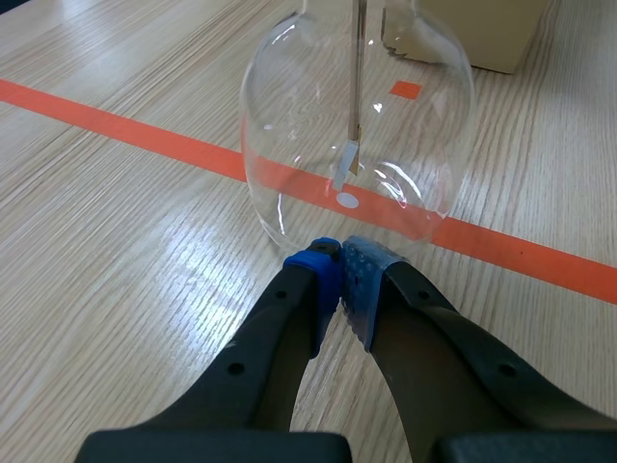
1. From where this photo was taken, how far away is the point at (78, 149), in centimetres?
23.5 cm
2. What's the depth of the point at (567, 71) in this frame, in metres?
0.266 m
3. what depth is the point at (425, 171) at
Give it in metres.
0.213 m
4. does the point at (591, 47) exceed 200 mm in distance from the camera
Yes
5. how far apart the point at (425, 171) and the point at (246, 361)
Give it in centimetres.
16.5 cm
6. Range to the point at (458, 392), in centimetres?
8.4 cm
